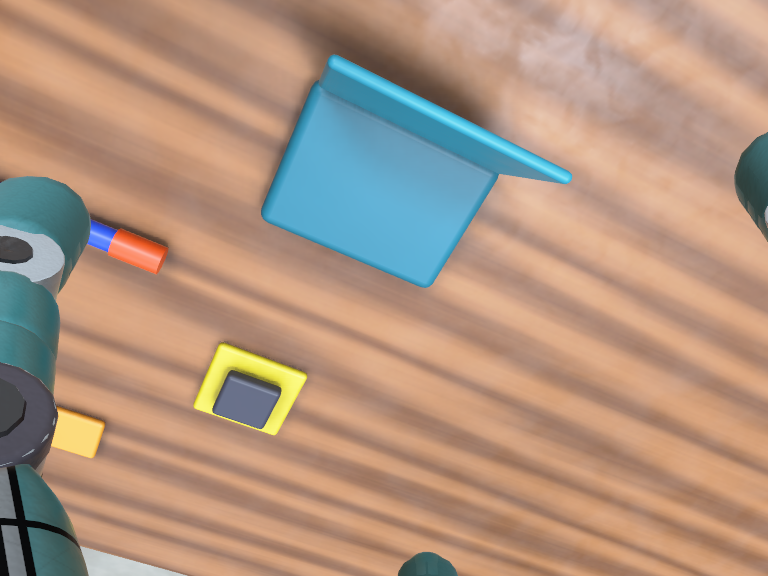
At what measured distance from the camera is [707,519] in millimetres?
626

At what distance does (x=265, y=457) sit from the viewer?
0.582m

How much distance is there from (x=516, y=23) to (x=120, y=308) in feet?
1.202

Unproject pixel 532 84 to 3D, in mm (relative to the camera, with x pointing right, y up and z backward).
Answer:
(97, 133, -398)

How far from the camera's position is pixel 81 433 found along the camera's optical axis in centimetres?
55.6

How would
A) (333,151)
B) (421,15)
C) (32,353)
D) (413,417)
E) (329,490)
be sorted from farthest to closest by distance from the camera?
(329,490), (413,417), (333,151), (421,15), (32,353)

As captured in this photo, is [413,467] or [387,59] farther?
[413,467]

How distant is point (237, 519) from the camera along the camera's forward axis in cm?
63.1

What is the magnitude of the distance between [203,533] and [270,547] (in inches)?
2.86

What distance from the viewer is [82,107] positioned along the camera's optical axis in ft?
1.337

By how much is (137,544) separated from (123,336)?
281 mm

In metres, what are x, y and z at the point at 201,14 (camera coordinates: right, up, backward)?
(-0.113, 0.170, -0.377)

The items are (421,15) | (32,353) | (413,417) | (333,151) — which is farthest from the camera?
(413,417)

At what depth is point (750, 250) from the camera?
0.461m

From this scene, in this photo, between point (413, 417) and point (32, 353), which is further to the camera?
point (413, 417)

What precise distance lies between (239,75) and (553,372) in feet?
1.134

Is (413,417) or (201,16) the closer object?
(201,16)

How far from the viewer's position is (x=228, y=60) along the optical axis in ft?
1.283

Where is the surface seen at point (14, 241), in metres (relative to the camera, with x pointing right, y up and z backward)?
(-0.051, 0.006, -0.083)

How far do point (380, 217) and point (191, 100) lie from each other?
0.149m

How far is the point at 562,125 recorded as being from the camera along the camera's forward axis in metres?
0.412

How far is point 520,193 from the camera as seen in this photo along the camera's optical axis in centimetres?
43.8

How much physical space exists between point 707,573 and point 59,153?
75.8cm
